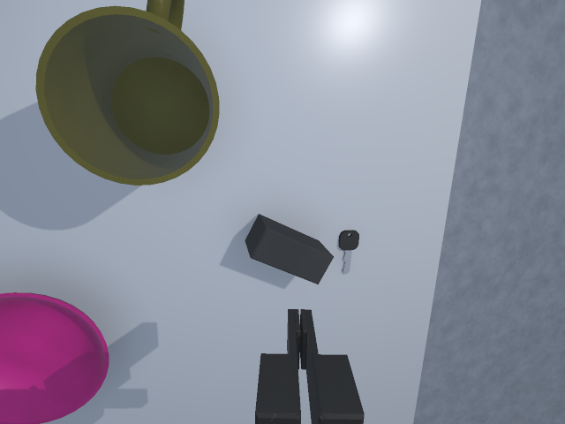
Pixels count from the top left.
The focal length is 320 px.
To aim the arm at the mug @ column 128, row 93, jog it 11.9 cm left and 11.9 cm up.
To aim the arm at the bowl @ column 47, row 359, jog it 20.8 cm left and 9.5 cm down.
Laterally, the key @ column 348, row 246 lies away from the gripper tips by 5.6 cm right.
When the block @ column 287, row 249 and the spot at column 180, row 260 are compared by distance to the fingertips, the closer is the block @ column 287, row 249.
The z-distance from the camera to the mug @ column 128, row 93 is 23.1 cm.
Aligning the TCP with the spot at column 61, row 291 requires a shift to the left.
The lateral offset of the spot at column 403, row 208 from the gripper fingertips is 11.2 cm right.
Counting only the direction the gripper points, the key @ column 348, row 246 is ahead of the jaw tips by 15.3 cm.
